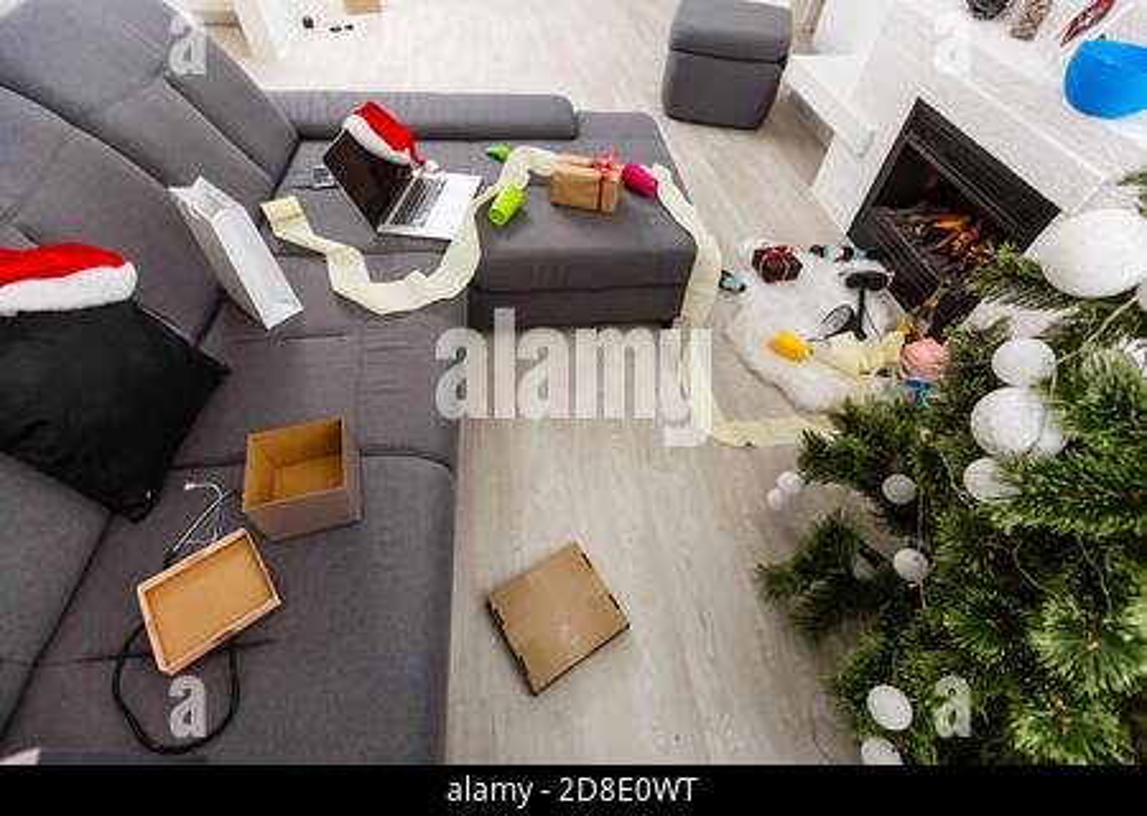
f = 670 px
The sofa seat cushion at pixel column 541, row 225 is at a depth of 1.9 m.
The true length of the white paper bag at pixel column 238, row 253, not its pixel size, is 0.4 m.
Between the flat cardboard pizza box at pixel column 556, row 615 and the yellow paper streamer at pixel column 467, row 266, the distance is 0.9 m.
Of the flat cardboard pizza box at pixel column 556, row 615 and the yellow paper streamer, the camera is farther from the yellow paper streamer.
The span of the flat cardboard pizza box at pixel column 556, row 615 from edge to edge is 0.3 m.
